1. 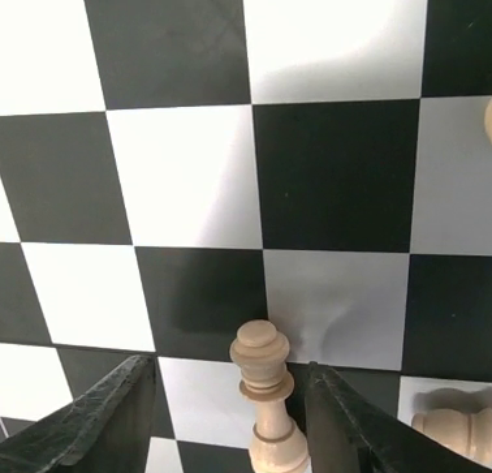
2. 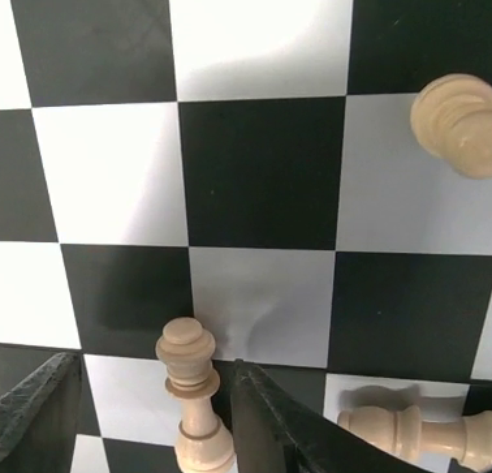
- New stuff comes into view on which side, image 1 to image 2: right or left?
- right
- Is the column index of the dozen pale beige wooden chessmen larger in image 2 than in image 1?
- no
